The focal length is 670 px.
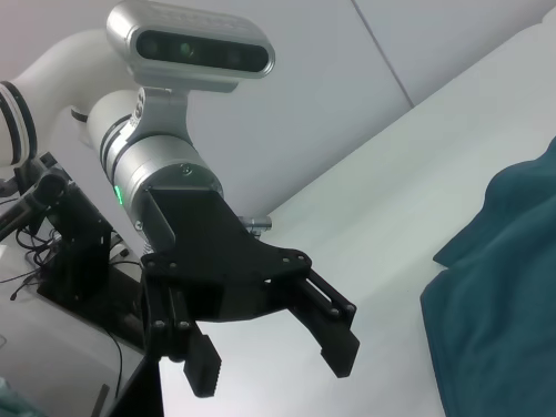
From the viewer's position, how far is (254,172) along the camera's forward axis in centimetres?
86.4

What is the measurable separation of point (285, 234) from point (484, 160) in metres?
0.251

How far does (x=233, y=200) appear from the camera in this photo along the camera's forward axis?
0.868 metres

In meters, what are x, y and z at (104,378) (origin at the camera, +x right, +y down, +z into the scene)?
(-0.458, 0.452, 1.823)

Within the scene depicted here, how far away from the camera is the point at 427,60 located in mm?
869

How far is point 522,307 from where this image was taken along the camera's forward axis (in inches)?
16.47

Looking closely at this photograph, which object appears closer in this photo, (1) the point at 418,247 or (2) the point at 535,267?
(2) the point at 535,267

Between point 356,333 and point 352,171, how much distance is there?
32.0cm

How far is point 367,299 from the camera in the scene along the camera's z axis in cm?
54.9

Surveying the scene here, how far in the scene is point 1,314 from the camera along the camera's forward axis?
5.771 feet

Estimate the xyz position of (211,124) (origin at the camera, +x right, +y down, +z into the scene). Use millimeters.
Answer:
(-81, -103, 827)

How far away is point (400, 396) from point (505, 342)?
0.250 ft

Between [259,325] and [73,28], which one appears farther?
[73,28]

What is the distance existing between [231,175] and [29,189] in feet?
3.172

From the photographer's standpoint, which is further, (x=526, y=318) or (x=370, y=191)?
(x=370, y=191)

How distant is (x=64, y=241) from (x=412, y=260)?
1.237 meters

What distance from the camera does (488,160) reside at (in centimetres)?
61.6

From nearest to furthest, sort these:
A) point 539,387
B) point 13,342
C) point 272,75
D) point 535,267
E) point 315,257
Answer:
point 539,387, point 535,267, point 315,257, point 272,75, point 13,342

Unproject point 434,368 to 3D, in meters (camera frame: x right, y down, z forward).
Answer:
(0.101, 0.103, 0.431)

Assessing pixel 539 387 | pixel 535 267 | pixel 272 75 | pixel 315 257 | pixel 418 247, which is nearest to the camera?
pixel 539 387

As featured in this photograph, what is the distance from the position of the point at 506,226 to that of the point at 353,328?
0.142 metres

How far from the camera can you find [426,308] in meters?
0.477

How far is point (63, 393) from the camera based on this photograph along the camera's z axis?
180.4cm
